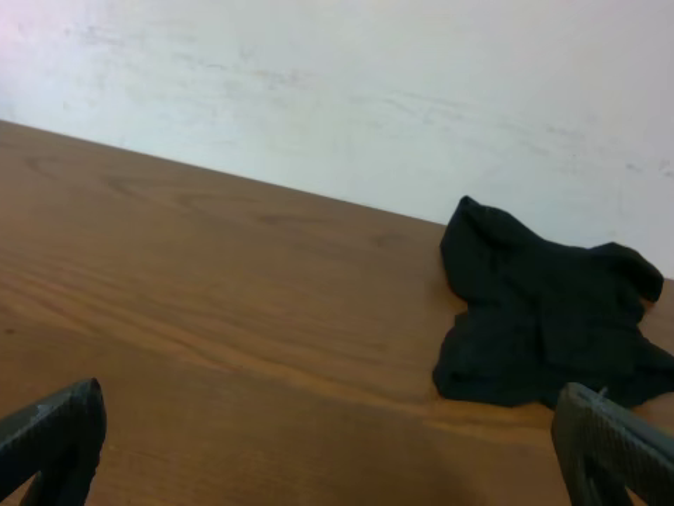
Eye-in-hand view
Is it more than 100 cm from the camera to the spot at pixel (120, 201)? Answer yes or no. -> No.
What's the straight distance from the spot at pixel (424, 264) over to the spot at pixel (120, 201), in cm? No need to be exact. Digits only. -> 35
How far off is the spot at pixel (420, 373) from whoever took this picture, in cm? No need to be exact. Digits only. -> 36
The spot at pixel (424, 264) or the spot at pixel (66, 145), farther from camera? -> spot at pixel (66, 145)
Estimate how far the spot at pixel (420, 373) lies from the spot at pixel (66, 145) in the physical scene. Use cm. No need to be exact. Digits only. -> 56
